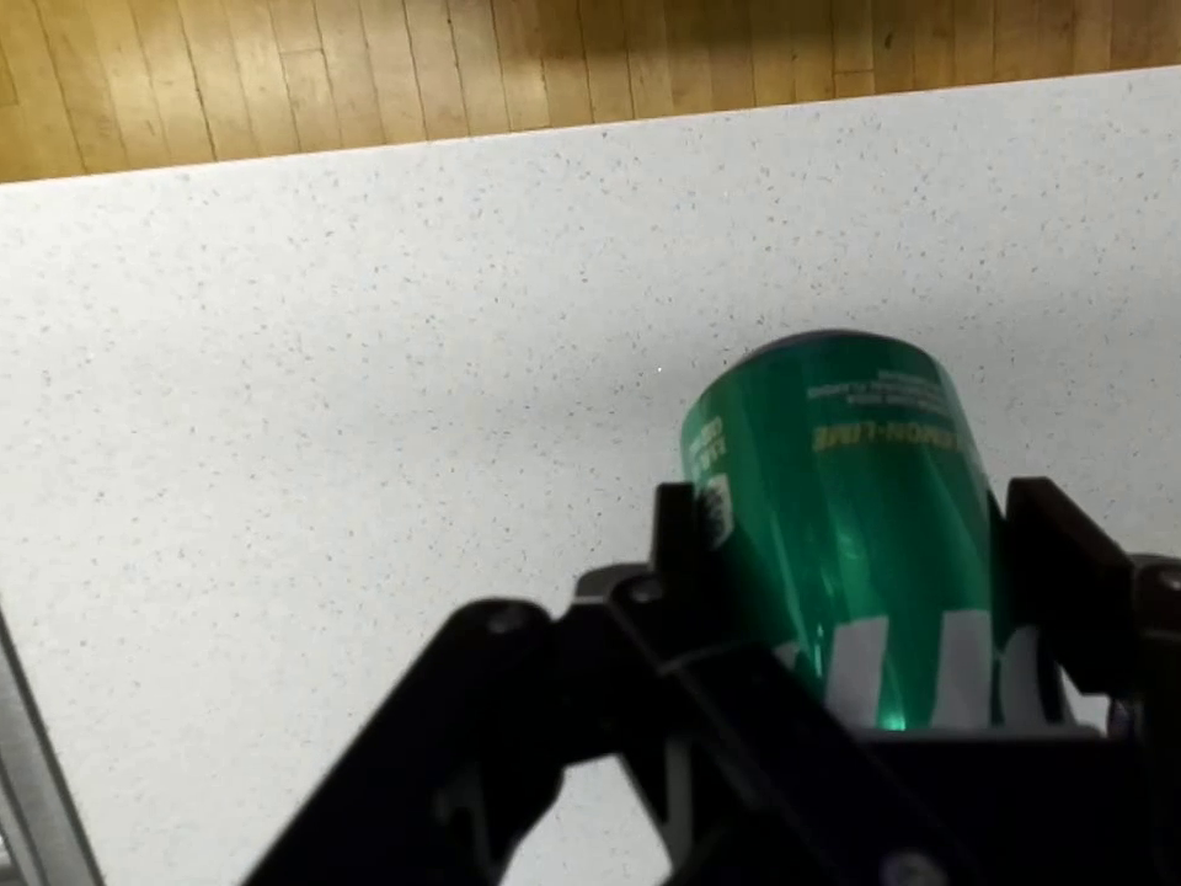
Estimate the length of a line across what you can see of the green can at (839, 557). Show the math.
Real size ≈ 4.5 cm
Edge pixels: (738, 592), (992, 506)
Size in the image = √((992 - 738)² + (592 - 506)²) = 268 px
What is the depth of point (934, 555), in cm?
13.6
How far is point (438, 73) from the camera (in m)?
1.217
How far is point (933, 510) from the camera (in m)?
0.141
